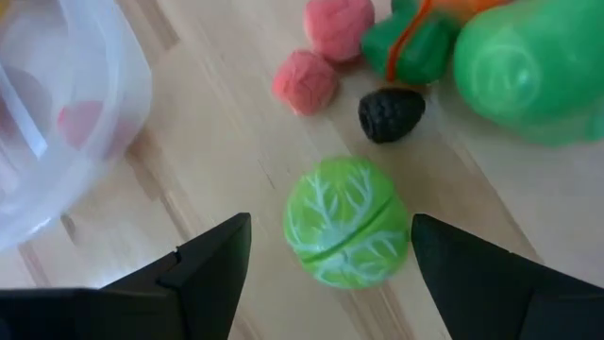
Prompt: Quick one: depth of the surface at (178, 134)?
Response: 171 mm

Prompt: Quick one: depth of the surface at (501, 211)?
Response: 129 mm

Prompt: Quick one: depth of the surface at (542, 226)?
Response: 126 mm

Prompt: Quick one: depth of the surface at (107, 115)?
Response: 131 mm

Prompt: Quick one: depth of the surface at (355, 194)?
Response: 106 mm

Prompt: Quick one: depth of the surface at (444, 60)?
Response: 109 mm

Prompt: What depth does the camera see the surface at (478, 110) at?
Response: 103 mm

